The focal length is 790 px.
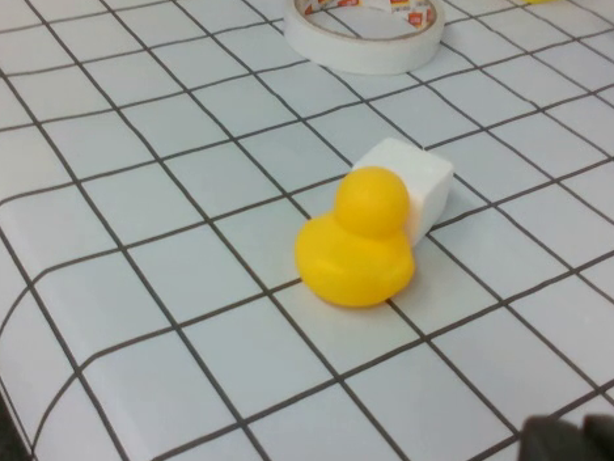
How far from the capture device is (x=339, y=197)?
0.30 m

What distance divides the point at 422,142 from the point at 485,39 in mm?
120

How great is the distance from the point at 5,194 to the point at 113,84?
0.310 ft

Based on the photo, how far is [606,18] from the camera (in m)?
0.51

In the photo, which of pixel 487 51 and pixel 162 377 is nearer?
pixel 162 377

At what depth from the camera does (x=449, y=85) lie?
43.4 cm

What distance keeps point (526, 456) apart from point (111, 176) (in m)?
0.26

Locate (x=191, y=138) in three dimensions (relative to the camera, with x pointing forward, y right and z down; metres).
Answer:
(0.367, -0.054, -0.043)

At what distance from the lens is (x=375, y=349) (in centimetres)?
28.6

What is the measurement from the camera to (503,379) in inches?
11.21

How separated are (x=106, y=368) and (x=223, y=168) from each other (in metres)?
0.12

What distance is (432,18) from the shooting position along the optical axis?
46.1 cm

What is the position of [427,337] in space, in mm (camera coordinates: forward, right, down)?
(294, 44, 39)

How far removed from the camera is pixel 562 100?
1.429ft

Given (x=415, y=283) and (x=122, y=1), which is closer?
(x=415, y=283)

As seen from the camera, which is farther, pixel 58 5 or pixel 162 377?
pixel 58 5

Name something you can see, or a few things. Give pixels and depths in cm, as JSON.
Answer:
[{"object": "white cube", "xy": [411, 181], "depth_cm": 31.8}, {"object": "yellow duck", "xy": [359, 245], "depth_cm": 29.5}]

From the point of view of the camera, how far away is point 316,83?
417 mm
